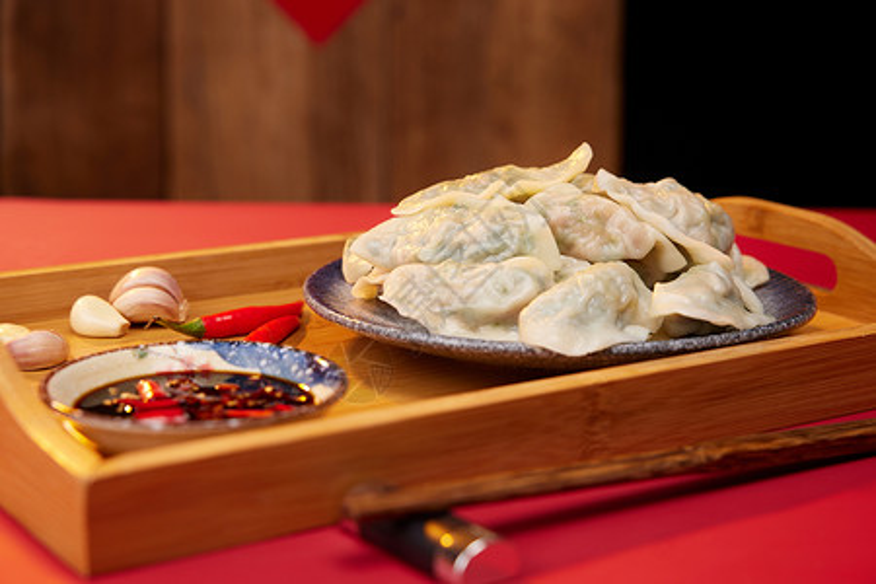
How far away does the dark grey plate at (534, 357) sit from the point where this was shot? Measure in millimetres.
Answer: 776 millimetres or so.
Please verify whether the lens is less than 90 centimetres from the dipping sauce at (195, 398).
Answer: yes
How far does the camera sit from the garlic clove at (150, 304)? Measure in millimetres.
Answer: Looks like 876 millimetres.
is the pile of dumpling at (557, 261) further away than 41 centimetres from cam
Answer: yes
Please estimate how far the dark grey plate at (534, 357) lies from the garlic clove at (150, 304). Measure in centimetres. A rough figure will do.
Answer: About 19 centimetres apart.
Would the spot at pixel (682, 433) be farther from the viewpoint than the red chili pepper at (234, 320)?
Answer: no
